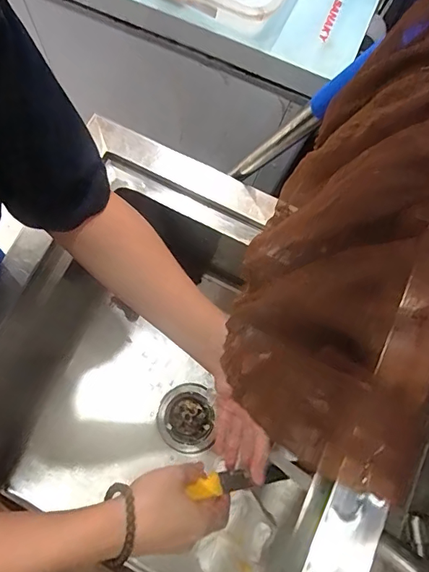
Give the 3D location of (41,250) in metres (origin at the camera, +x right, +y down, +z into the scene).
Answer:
(-0.218, -0.047, 0.546)

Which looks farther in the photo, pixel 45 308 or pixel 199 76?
pixel 45 308

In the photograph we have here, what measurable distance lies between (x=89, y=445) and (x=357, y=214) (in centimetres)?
70.3

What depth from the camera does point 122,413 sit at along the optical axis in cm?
79.6

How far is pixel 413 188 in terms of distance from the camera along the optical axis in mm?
183

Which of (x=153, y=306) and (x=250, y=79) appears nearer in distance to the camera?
(x=153, y=306)

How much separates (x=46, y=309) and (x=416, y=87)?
2.437 ft

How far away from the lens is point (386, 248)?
183 mm

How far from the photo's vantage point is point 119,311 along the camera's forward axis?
0.815 metres

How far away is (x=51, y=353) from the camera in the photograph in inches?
31.93

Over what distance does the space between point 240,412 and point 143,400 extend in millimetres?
347

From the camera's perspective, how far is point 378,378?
6.58 inches

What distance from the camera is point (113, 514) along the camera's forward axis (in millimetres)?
340

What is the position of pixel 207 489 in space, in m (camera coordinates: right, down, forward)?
(-0.009, 0.180, 0.430)

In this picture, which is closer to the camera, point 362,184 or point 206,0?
point 362,184

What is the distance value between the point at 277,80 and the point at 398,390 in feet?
1.651

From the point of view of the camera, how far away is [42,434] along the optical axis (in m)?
0.774

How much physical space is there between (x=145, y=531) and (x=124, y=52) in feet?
2.022

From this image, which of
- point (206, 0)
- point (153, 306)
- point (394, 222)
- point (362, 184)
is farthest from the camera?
point (206, 0)

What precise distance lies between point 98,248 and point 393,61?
0.276 m

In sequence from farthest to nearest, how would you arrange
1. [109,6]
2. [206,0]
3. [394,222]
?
[109,6]
[206,0]
[394,222]

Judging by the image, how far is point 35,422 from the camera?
78.1 cm

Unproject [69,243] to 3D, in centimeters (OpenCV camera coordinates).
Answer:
(-13.5, -4.1, 40.4)
